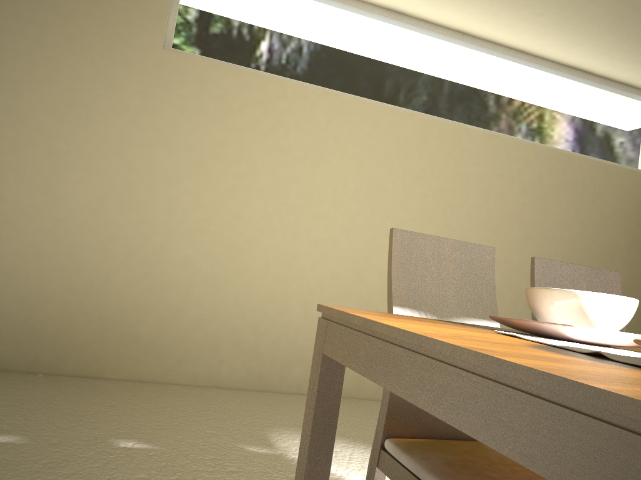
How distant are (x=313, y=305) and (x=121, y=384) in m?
1.38

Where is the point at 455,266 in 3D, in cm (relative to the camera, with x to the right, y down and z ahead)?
(39, 8, 160)

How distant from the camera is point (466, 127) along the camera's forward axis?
14.5ft

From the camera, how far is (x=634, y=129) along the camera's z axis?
512 centimetres

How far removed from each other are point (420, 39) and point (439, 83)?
1.24 feet

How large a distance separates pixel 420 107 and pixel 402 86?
0.72ft

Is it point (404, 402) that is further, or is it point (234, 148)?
point (234, 148)

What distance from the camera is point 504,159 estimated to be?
178 inches

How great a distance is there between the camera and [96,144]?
3.57 meters

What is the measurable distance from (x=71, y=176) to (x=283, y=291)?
1.58 meters

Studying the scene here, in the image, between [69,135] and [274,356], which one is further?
[274,356]

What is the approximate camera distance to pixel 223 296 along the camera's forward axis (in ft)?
12.5

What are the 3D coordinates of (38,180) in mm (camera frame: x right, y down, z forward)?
(-1758, -369, 3461)

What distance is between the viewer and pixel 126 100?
3.63m

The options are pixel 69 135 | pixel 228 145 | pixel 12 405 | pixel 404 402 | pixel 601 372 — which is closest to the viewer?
pixel 601 372

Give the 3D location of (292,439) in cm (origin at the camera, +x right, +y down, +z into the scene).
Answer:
(-14, 103, 287)

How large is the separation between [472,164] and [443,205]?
0.43 metres

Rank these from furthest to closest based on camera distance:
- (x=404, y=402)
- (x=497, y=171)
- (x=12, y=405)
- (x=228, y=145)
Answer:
(x=497, y=171) → (x=228, y=145) → (x=12, y=405) → (x=404, y=402)

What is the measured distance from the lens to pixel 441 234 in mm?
4339

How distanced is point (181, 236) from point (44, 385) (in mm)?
1206

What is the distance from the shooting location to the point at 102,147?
11.8ft

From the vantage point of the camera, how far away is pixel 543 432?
557 mm

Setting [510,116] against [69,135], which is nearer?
[69,135]
